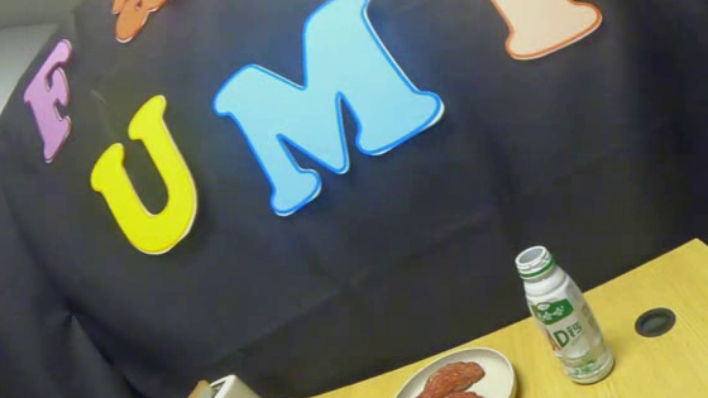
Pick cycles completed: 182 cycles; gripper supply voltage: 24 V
Input: So how far away from us is the upright white bottle located at column 567, row 317 in this picture (cm)?
Output: 34.0
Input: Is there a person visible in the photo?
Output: No, there is no person visible in the photo.
Input: Does the camera see the spot at pixel column 358, row 325 at a greater distance than the tabletop located at column 654, row 322? Return a boolean.
Output: true
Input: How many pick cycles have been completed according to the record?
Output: 182 cycles
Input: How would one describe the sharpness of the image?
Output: The image is somewhat soft and lacks fine detail.
Input: What's the 3D distance the tabletop located at column 654, row 322 to the upright white bottle located at column 567, row 317 (cm)?
Output: 15.6
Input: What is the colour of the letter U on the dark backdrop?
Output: Bright yellow
